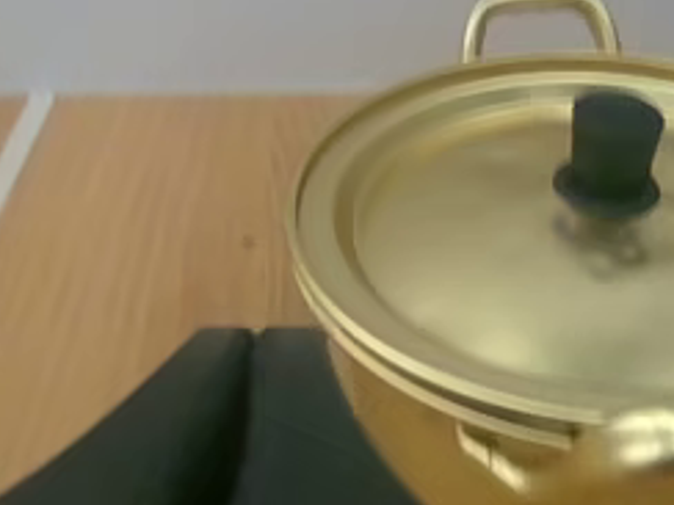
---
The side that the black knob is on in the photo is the right.
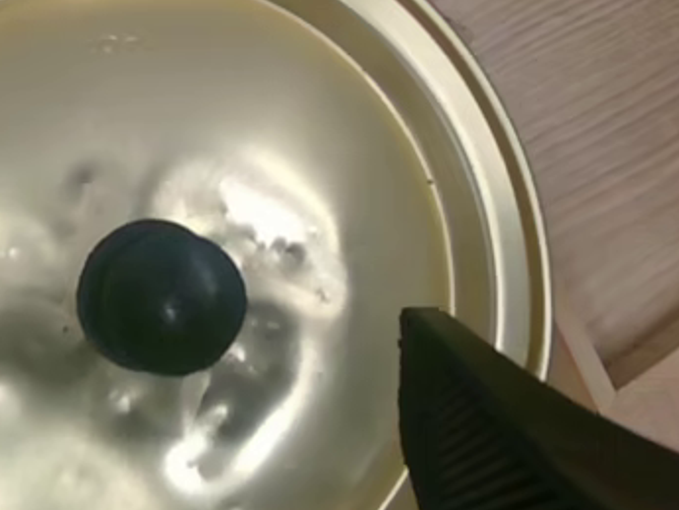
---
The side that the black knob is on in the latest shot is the left.
